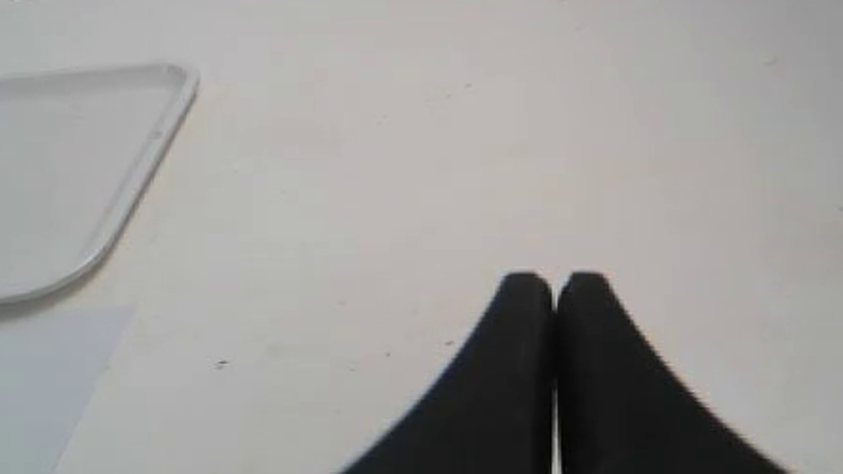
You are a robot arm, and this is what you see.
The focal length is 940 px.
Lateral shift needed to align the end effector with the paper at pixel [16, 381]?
left by 201 millimeters

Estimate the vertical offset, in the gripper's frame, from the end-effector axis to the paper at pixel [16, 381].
down by 143 millimeters

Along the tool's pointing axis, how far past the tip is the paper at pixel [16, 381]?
209 millimeters

